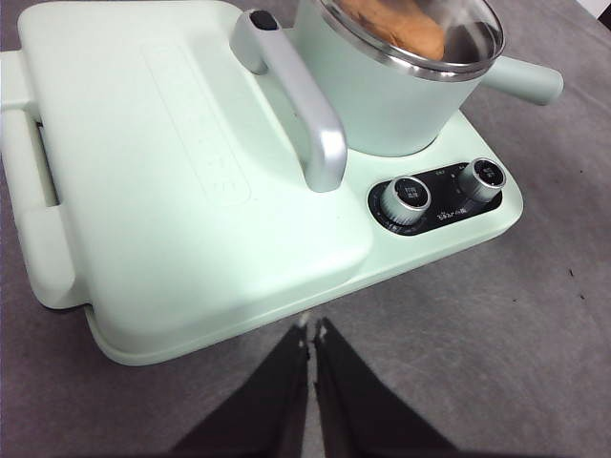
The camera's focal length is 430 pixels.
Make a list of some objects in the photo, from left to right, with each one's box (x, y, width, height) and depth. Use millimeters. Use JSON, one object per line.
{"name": "mint green electric cooker", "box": [1, 1, 521, 364], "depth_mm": 254}
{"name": "mint green cooking pot", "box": [294, 0, 269, 156], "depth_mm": 309}

